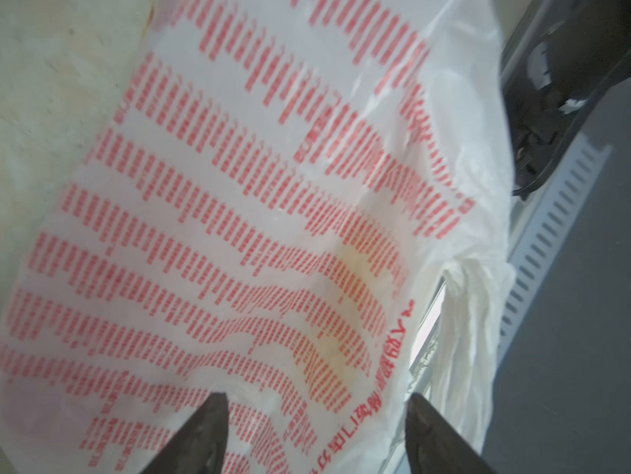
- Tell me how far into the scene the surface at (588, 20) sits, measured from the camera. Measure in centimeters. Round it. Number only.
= 21
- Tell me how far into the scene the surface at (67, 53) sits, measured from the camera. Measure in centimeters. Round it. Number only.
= 18
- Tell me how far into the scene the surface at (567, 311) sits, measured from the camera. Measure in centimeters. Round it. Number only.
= 25
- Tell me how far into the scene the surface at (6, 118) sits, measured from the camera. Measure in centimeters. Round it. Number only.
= 17
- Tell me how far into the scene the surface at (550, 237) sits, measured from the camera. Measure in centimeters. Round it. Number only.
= 25
